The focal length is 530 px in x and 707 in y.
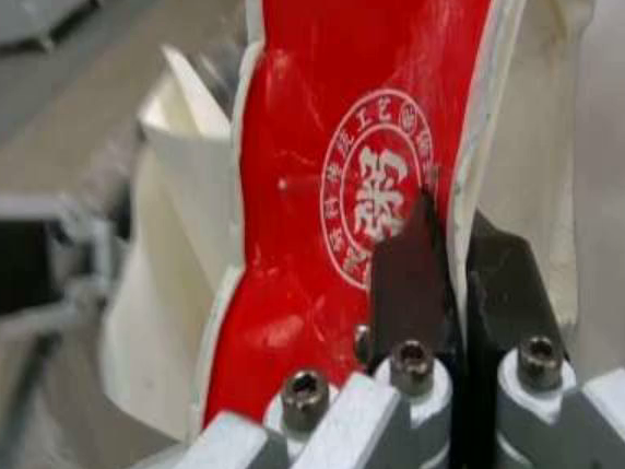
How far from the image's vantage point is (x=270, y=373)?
0.143 metres

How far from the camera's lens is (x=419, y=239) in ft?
0.354

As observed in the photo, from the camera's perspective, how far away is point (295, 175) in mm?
149

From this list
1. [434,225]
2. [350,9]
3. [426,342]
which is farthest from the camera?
[350,9]

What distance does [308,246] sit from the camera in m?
0.145

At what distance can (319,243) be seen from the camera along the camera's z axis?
143 millimetres

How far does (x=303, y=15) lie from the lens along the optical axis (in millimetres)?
149

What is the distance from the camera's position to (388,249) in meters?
0.107

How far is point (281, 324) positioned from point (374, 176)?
0.127ft

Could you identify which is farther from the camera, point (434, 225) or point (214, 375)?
point (214, 375)

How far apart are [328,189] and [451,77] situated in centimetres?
4.1

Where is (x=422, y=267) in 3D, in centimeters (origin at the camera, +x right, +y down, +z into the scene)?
(2.1, 0.5, 10.1)

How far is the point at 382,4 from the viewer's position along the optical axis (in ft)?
0.452

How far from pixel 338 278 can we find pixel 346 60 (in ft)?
0.143

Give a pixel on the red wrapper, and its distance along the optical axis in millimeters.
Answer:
(361,106), 139 millimeters

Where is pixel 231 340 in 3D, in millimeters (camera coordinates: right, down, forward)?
(-21, 22, 149)

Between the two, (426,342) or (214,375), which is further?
(214,375)

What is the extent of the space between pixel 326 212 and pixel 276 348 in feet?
0.098
